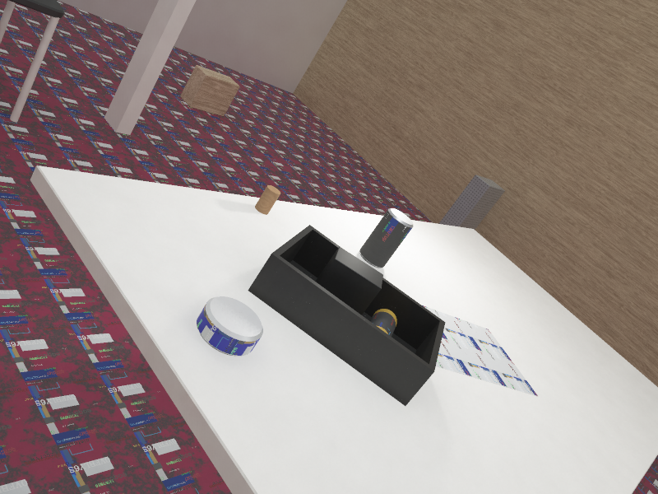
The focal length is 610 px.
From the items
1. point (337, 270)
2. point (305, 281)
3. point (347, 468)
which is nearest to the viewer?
point (347, 468)

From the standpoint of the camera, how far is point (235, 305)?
2.701 feet

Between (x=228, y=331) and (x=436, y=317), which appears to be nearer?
(x=228, y=331)

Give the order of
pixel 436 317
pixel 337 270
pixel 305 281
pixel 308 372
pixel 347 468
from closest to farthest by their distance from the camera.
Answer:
pixel 347 468 → pixel 308 372 → pixel 305 281 → pixel 337 270 → pixel 436 317

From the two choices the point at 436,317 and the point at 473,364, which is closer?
the point at 436,317

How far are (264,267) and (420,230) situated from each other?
931mm

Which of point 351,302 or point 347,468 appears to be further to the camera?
point 351,302

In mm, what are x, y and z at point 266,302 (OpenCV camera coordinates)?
(-98, 86, 945)

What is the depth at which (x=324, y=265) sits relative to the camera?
110.9 centimetres

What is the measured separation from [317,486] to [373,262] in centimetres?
69.5

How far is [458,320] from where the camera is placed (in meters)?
1.352

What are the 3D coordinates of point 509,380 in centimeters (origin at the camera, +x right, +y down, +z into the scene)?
(36.6, 27.1, 123.4)

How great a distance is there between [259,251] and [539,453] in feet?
1.958

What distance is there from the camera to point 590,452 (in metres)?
1.170

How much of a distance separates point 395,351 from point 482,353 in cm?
43.1

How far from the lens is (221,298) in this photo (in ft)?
2.687

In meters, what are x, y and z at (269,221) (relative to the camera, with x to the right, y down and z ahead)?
(-0.119, -0.050, 1.215)

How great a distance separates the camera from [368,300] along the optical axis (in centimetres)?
100.6

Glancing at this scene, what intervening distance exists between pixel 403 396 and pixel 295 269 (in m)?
0.252

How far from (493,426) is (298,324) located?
38.8cm

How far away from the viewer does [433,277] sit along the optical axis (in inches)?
59.11

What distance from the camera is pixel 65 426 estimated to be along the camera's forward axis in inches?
52.07

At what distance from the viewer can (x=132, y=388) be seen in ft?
4.995
